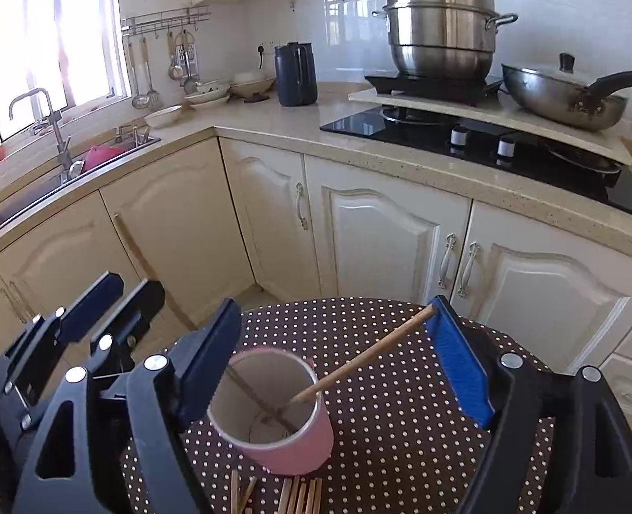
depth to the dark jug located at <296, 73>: 35.1 inches
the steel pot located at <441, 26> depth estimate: 18.4 inches
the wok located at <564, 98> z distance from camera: 13.9 inches
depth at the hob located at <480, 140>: 21.6 inches
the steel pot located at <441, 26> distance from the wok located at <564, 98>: 11.9 inches
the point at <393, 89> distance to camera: 23.6 inches
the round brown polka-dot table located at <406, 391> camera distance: 11.2 inches
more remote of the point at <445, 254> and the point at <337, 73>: the point at <337, 73>
